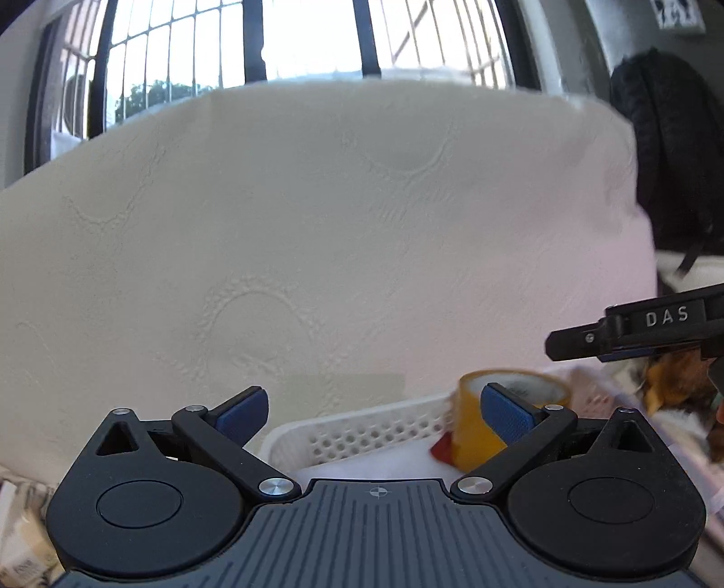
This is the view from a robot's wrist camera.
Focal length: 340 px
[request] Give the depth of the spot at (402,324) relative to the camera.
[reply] 37.5 centimetres
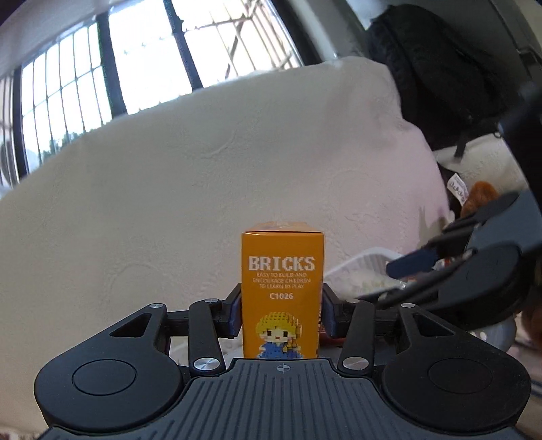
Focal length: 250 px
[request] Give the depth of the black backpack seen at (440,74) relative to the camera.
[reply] 44.0 centimetres
